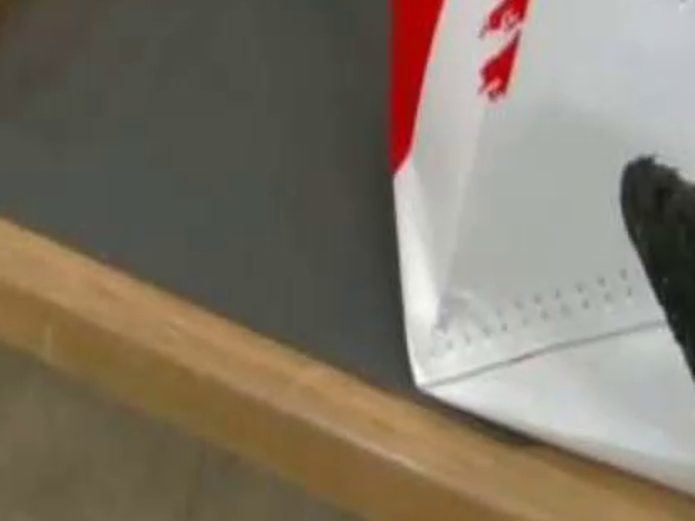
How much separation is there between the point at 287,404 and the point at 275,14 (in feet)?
0.46

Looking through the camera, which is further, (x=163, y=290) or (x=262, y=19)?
(x=262, y=19)

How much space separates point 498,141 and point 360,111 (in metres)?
0.11

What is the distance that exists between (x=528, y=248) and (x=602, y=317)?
0.02 m

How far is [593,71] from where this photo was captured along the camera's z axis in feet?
0.57

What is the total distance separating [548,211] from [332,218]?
83mm

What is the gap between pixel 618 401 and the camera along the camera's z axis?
0.21 metres

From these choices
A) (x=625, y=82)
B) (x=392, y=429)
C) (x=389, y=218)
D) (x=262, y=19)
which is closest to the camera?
(x=625, y=82)

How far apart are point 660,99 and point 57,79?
19.3cm

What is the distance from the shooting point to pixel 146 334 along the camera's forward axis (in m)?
0.22

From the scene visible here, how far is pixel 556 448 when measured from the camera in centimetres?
22.3

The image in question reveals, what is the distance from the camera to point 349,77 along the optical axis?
30.0 centimetres

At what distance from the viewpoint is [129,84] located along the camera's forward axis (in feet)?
0.91

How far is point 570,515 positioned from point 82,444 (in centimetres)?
95.3

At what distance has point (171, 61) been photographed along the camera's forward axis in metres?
0.29

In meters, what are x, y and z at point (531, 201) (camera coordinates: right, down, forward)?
(0.041, -0.010, 0.191)

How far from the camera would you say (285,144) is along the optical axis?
0.27m

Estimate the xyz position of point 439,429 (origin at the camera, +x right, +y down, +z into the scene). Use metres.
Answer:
(0.023, 0.033, 0.222)

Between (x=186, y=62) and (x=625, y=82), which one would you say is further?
(x=186, y=62)

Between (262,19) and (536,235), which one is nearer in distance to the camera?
(536,235)

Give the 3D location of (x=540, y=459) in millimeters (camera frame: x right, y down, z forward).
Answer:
(48, 38, 222)

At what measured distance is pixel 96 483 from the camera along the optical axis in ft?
3.41

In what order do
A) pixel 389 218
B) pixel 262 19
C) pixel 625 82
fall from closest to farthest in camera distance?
pixel 625 82 < pixel 389 218 < pixel 262 19
